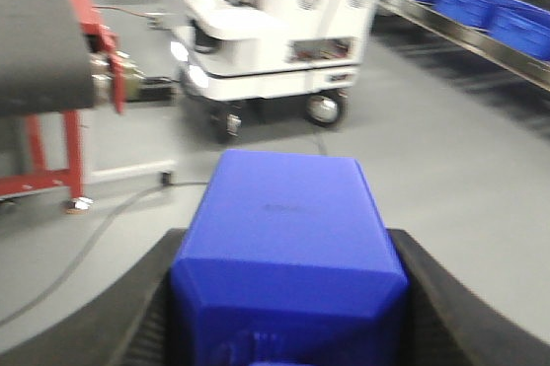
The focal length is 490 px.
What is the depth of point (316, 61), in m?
1.961
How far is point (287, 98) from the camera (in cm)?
234.9
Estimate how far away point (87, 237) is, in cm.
143.7
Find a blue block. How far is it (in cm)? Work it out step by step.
Position in the image: (287, 267)
Edges: (170, 272), (405, 272)
Span in the image = 405 - 170 = 235 px
Physical span ≈ 4.5 cm
Distance from the camera = focal length × physical span / span in the image = 490 × 4.5 / 235 = 9.4 cm
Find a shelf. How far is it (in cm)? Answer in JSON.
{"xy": [525, 70], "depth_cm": 236.0}
